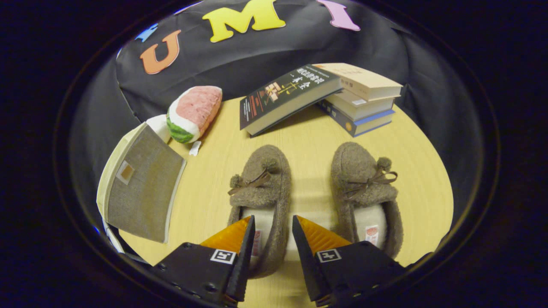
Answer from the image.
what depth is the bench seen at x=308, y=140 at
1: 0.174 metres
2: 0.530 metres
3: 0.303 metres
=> 3
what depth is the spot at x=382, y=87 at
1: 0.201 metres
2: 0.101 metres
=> 1
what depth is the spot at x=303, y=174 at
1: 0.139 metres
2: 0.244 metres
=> 2
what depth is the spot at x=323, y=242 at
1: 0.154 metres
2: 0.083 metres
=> 2
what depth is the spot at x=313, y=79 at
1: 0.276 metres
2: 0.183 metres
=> 1
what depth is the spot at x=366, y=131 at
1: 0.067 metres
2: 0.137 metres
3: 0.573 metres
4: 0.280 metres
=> 4
